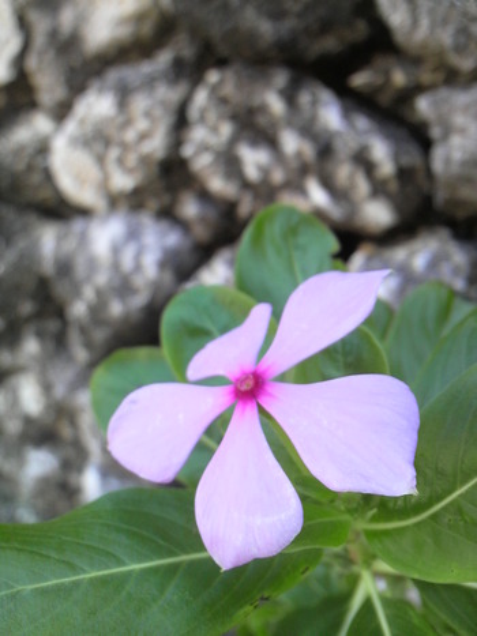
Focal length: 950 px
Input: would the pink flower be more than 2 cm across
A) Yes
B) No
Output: A
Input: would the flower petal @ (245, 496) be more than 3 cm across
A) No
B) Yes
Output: A
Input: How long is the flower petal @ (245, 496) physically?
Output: 2.1 cm
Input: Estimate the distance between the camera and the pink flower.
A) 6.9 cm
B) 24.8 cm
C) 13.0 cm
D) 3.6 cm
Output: C
